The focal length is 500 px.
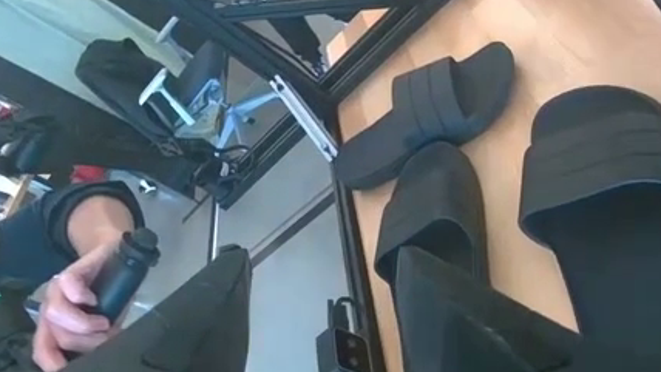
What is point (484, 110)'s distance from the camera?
1.705 feet

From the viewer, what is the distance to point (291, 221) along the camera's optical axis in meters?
2.412

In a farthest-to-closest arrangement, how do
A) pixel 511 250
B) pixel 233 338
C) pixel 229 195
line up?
pixel 229 195
pixel 511 250
pixel 233 338

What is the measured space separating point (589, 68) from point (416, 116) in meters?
0.164

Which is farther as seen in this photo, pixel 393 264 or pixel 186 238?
pixel 186 238

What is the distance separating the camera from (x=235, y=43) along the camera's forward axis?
0.726 metres

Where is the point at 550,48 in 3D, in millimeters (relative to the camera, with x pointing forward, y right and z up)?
(520, 218, 137)

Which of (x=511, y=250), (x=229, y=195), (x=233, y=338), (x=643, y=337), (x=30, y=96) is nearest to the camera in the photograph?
(x=233, y=338)

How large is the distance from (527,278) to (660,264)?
10.5 cm

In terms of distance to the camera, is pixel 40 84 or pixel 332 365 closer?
pixel 332 365

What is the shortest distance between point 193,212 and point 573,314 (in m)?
3.298

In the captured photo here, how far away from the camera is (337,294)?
1908 millimetres

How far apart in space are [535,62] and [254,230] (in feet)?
7.378

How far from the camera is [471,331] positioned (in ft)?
0.253

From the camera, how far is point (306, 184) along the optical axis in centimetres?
248.2

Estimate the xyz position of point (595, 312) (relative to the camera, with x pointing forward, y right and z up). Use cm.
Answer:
(33.9, 17.0, -8.2)

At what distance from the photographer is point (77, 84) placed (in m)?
3.247

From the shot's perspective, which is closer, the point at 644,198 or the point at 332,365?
the point at 644,198

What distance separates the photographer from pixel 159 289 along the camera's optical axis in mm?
3236

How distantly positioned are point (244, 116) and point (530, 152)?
3174 millimetres

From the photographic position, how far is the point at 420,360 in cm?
9.6

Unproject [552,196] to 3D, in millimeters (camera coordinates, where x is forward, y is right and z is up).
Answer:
(363, 153, -8)

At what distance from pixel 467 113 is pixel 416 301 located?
0.454m
